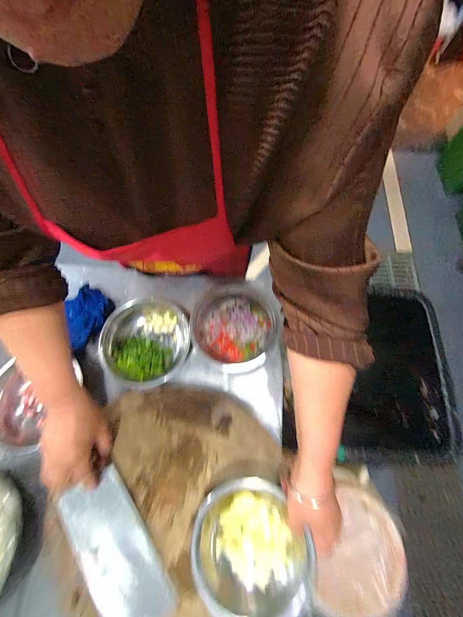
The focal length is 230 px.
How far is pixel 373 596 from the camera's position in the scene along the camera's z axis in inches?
20.54

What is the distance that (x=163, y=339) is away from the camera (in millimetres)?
524

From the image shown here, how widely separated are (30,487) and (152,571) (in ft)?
0.850

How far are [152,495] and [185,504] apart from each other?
0.059 m

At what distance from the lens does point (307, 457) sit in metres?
0.297

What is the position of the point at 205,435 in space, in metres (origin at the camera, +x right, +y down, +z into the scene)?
(-0.047, 0.230, 0.419)

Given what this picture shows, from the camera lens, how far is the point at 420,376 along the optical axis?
63.8 centimetres

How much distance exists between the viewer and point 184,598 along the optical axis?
1.128 ft

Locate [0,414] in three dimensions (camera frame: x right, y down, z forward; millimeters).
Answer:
(-440, 202, 442)

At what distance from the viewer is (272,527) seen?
1.160 ft

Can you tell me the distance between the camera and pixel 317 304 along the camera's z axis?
270 mm

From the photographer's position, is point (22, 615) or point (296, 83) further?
point (22, 615)

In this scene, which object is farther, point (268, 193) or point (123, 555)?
point (123, 555)

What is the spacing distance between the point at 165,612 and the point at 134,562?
0.252 feet

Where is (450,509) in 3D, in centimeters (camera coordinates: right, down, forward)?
(95.9, 88.1, 101.8)

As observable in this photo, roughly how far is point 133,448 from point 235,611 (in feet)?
0.836

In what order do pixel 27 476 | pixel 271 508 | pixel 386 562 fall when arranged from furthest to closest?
pixel 386 562 → pixel 27 476 → pixel 271 508

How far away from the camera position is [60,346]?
1.105ft

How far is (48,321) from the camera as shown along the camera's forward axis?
322 millimetres

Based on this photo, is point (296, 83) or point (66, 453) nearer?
point (296, 83)

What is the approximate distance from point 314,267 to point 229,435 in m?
0.331

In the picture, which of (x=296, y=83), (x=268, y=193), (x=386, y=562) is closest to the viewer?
(x=296, y=83)

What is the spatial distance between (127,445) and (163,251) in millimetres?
349
